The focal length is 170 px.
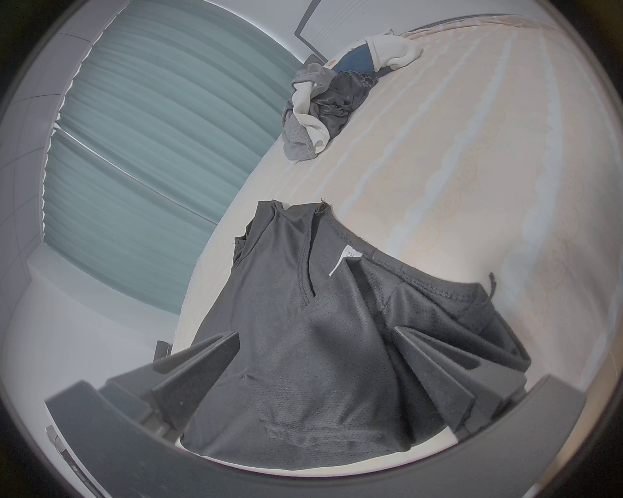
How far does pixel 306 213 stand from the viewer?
200mm

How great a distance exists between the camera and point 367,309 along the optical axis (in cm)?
9.9

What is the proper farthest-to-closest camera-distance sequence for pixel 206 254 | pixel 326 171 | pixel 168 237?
pixel 168 237, pixel 206 254, pixel 326 171

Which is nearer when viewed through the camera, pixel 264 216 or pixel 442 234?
pixel 442 234

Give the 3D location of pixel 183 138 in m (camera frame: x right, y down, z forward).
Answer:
(-1.072, -0.922, 1.025)

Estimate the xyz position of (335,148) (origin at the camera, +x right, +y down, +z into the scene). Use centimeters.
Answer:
(4.1, -17.7, 26.6)

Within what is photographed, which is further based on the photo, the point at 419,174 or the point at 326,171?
the point at 326,171

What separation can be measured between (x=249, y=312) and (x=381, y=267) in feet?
0.632

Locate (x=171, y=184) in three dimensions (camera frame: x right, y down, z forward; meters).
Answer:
(-1.249, -0.577, 1.168)

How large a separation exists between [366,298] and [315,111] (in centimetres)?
35.7

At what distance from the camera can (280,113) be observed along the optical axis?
122.1cm

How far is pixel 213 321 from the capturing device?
1.053 ft

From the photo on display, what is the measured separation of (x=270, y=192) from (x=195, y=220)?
56.22 inches

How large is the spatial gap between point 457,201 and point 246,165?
1.618 m

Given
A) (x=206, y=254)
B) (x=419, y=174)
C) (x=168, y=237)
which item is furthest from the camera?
(x=168, y=237)

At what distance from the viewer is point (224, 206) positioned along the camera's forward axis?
4.851 ft

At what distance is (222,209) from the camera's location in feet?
4.868

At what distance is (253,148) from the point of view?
4.282 feet

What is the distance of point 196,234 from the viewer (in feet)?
4.915

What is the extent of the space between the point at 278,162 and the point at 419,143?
504 mm

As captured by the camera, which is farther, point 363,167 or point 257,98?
point 257,98

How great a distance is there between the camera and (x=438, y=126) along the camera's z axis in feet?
0.396

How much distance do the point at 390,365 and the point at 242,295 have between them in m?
0.249
